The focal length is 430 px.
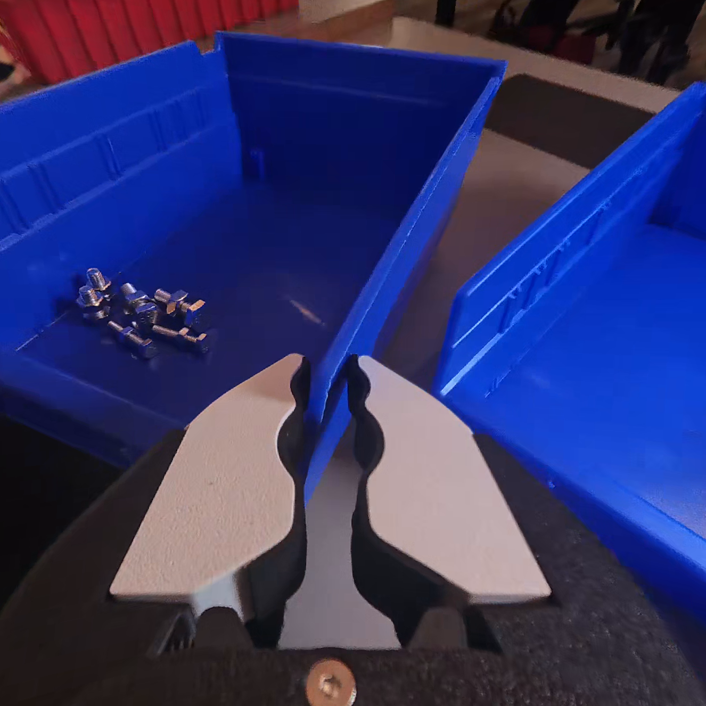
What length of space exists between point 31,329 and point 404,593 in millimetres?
253

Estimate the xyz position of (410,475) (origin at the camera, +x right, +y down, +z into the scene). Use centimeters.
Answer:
(1.1, 2.5, 8.3)

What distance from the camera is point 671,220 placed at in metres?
0.359

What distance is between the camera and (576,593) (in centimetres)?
6.2

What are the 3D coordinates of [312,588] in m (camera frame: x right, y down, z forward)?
(-0.020, 0.115, 0.197)

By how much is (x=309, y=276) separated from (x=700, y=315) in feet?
0.856

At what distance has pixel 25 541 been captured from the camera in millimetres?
195

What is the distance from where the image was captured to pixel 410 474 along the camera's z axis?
8.3 cm

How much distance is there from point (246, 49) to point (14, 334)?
24.9 cm

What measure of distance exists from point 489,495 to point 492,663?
0.105ft

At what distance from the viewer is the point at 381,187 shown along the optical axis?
1.125ft

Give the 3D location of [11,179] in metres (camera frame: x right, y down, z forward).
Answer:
(-0.170, -0.084, 0.211)

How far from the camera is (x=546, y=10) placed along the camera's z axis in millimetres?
1876

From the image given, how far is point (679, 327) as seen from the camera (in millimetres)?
295

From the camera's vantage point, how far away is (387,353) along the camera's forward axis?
290 millimetres

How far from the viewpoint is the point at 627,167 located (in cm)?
25.3
